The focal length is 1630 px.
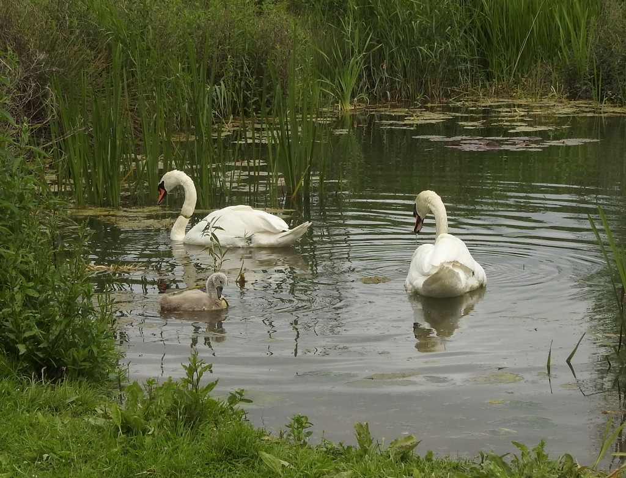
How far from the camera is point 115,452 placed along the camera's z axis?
6634 mm

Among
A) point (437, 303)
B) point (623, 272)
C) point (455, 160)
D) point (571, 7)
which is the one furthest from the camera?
point (571, 7)

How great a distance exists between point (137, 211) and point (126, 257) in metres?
2.94

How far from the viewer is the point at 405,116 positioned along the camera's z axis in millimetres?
30501

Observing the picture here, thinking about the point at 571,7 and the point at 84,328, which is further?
the point at 571,7

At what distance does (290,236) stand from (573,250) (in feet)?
8.59

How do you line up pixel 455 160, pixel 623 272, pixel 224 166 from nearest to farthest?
pixel 623 272
pixel 224 166
pixel 455 160

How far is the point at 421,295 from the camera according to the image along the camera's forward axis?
12.2 metres

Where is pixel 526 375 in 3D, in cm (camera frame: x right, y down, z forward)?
(118, 76, 901)

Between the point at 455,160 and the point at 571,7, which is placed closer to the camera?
the point at 455,160

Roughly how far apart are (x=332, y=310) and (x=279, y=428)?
3.74 metres

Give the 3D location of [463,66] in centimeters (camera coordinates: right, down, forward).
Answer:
(307, -350, 3307)

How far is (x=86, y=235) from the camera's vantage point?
45.1ft

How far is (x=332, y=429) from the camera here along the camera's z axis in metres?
7.67

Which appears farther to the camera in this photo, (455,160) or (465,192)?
(455,160)

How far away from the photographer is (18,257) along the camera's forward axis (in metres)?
7.92

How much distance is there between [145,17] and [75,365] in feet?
48.5

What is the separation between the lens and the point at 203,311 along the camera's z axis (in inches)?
444

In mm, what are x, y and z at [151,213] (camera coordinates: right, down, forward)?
(-1728, -278, 17375)

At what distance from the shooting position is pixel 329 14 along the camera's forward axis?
34.6 m

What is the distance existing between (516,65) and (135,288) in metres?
22.3

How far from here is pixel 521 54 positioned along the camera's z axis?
110ft

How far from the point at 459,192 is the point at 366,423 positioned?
477 inches
